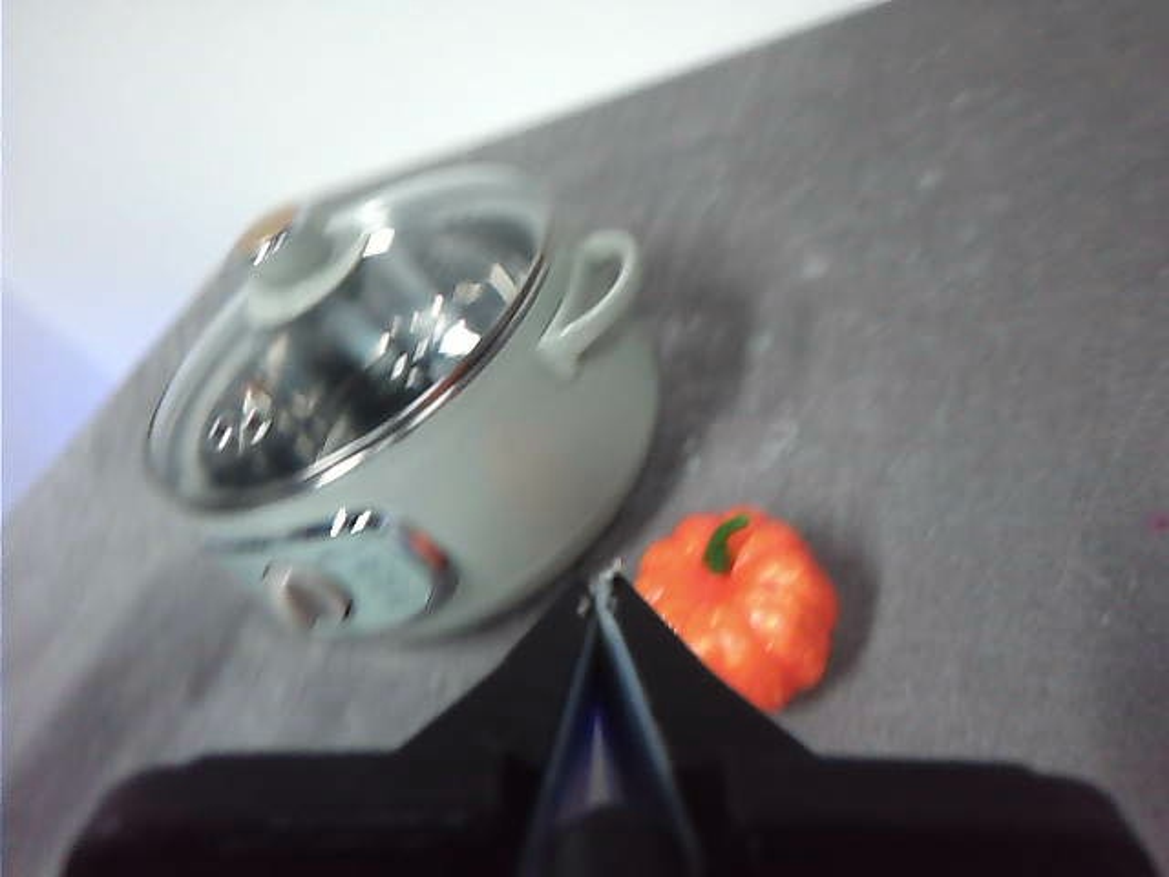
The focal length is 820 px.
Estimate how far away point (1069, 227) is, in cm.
41.8
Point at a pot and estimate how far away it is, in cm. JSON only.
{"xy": [404, 424], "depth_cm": 32.5}
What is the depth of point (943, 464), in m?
0.362
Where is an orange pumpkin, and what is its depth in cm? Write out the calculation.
Pixel: (733, 580)
Edge pixels: (681, 523), (820, 673)
Apparent size = sqrt((820 - 681)^2 + (673 - 523)^2) = 205 px
True size ≈ 7.9 cm
Distance = focal length * true size / apparent size = 820 * 7.9 / 205 = 31.6 cm
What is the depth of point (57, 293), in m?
1.399
